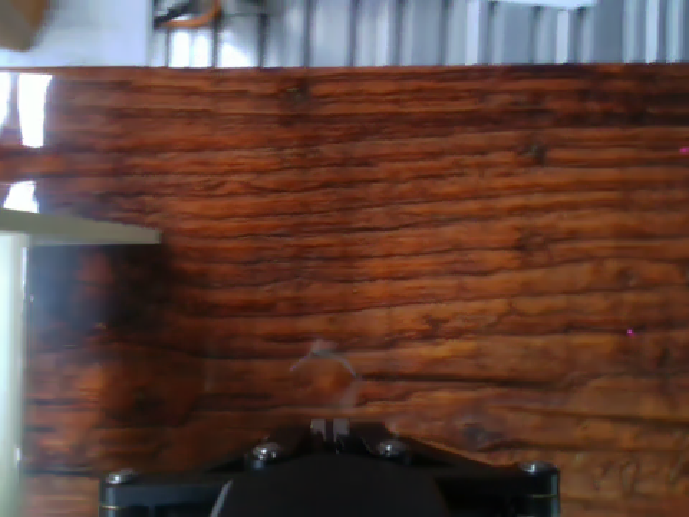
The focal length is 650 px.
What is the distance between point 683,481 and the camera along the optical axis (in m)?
0.571

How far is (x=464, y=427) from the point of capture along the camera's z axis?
565 mm

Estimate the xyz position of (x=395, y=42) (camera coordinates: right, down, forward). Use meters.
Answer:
(0.045, -0.189, 0.566)

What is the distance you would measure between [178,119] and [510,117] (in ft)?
0.945

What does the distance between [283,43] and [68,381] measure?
0.343 meters

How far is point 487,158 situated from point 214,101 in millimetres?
242

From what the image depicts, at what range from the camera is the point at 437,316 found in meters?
0.565

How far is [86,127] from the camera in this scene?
55.4 cm

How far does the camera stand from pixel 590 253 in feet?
1.868

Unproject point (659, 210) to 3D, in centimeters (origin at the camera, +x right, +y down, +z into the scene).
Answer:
(27.6, -4.2, 57.1)

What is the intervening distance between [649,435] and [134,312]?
45.9 cm

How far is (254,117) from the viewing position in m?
0.560

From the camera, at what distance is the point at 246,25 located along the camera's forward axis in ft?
1.840

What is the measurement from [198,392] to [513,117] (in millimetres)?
363

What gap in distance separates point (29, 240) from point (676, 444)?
0.540 m

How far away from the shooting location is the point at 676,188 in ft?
1.876

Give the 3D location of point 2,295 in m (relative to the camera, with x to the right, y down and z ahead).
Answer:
(-0.155, 0.017, 0.296)

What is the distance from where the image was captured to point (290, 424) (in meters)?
0.559
